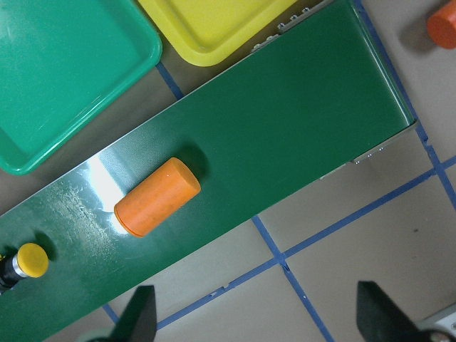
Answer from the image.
Prompt: To shrink the gap between the orange cylinder seen at (172, 185) and the yellow button seen at (32, 256), which way in the picture should the orange cylinder seen at (172, 185) be slid, right or left?
Response: left

Prompt: Laying a cloth over one half of the frame, left or right, which half leaves the yellow button seen at (32, 256) uncovered?
Response: right

Prompt: If the camera had to face away from the shallow green plastic tray seen at (72, 55), which way would it rotate, right or left?
Response: right

